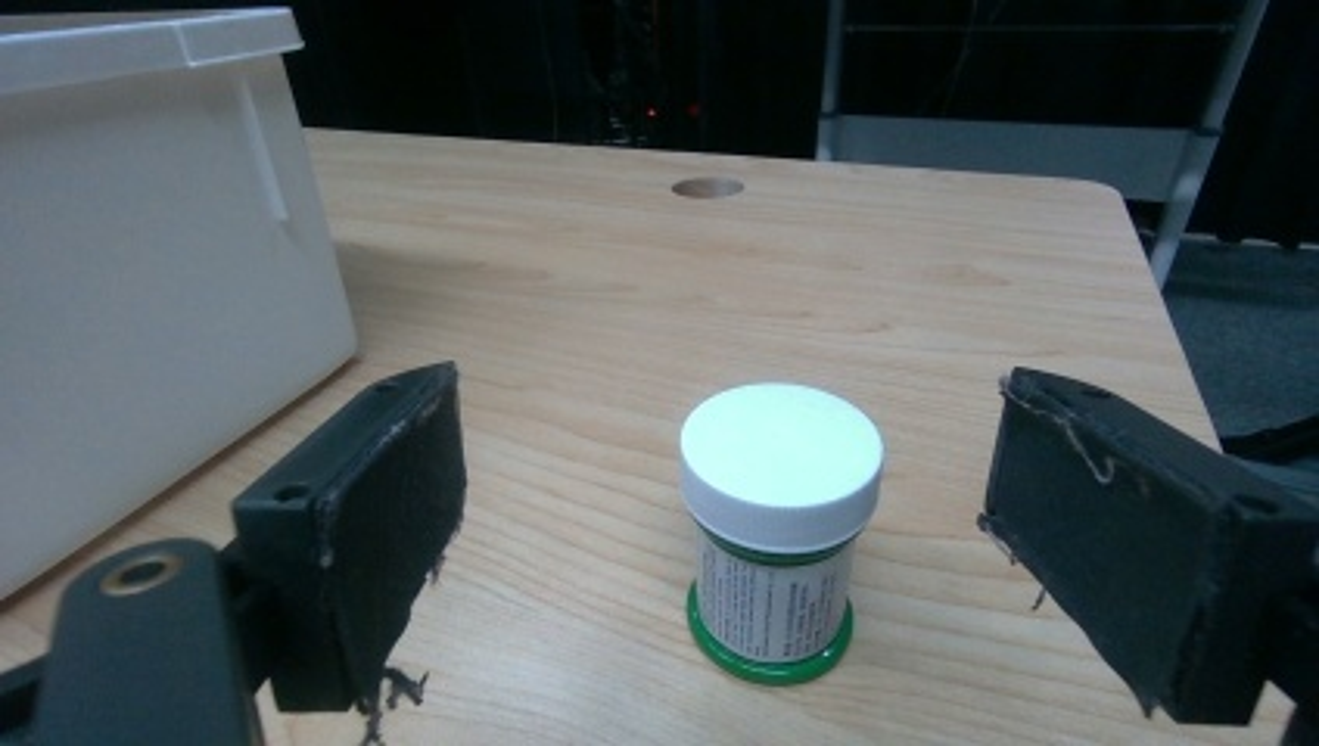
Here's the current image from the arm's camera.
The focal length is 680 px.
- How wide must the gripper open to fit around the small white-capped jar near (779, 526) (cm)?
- 3 cm
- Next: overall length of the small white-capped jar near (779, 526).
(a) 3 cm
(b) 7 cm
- (b) 7 cm
